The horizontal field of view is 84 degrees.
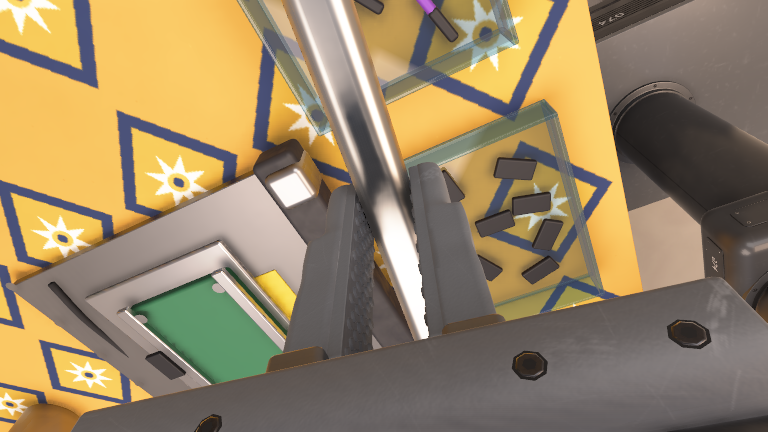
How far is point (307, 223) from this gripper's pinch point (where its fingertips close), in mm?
380

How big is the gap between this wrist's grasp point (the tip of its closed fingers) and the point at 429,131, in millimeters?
378

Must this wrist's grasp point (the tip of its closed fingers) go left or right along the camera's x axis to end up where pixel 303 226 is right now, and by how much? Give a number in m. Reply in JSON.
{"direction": "left", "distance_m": 0.101}

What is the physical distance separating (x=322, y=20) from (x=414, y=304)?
0.101 meters

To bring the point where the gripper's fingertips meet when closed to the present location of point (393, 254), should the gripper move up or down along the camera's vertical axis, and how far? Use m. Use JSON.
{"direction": "down", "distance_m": 0.020}

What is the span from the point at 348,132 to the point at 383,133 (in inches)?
0.41

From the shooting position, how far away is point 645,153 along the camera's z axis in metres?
0.859

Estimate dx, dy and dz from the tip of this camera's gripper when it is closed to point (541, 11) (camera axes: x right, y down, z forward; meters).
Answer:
(0.161, -0.205, 0.289)

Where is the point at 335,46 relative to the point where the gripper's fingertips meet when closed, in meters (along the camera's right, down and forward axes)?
(-0.015, -0.038, -0.041)

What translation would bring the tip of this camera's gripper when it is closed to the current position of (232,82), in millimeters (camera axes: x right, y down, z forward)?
(-174, -144, 328)

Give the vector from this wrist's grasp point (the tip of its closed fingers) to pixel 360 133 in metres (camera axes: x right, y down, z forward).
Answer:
(-0.009, -0.018, -0.028)

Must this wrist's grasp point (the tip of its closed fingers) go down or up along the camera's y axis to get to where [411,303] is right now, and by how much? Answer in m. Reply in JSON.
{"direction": "down", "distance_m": 0.040}

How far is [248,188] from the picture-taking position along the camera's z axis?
1.768 ft

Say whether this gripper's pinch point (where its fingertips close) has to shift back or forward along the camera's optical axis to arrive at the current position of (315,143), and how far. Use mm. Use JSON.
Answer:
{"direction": "forward", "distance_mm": 370}

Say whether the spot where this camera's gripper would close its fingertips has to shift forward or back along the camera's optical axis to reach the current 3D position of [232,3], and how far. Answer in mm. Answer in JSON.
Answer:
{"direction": "forward", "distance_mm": 283}

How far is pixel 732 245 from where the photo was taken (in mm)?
535

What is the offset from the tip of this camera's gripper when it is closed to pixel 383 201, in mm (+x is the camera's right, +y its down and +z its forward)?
(-3, 2, -16)

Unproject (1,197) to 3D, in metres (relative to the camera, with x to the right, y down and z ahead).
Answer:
(-0.507, -0.025, 0.566)

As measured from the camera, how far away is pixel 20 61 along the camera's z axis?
1.538 feet
